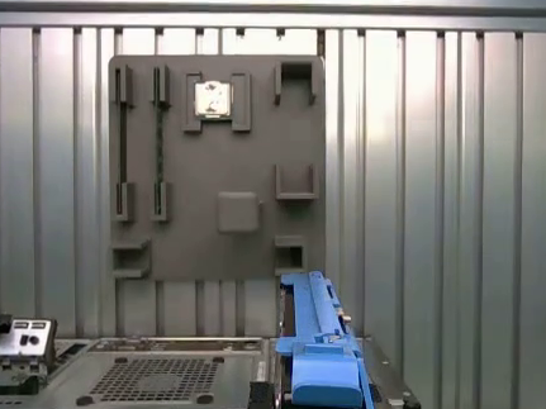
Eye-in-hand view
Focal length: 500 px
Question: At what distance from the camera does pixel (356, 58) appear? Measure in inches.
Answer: I'd estimate 19 inches.

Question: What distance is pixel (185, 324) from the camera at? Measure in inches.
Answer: 19 inches from the camera.

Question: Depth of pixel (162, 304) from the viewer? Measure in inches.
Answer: Pixel (162, 304) sits about 19 inches away.

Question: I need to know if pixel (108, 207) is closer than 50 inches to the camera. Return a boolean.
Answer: True

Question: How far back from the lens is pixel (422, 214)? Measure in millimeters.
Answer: 491 millimeters or so.

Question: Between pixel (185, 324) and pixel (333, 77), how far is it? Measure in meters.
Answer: Straight line: 0.28 meters.

